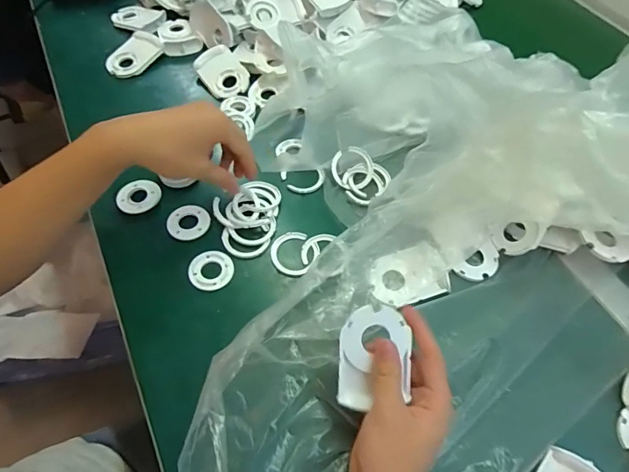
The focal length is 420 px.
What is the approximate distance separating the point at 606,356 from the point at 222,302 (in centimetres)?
37.0

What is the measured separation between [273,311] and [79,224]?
939 mm

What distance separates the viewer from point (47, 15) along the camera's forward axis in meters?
0.664

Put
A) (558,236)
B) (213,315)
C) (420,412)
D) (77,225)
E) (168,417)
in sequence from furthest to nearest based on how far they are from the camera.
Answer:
1. (77,225)
2. (558,236)
3. (213,315)
4. (168,417)
5. (420,412)

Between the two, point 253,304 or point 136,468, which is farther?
point 136,468

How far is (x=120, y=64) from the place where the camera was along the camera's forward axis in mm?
606

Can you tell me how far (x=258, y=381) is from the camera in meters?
0.363

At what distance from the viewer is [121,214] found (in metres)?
0.457

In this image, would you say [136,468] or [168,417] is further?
[136,468]

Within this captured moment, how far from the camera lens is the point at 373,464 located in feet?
0.925

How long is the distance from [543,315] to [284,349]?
0.249m

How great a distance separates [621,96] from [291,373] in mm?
450

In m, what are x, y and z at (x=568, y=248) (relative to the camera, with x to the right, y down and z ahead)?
(0.275, 0.013, 0.456)

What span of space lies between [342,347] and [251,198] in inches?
8.84

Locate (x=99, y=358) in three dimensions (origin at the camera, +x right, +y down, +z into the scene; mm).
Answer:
(-549, 312, 1079)

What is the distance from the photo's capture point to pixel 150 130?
0.361m

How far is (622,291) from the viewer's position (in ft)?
1.471

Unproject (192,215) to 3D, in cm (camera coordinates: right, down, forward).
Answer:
(-13.4, -2.2, 46.1)

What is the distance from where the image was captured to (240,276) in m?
0.432

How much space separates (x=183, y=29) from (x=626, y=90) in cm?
60.6

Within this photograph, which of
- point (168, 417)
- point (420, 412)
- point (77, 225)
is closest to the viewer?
point (420, 412)

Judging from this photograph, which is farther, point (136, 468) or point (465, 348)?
point (136, 468)

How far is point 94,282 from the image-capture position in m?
1.102
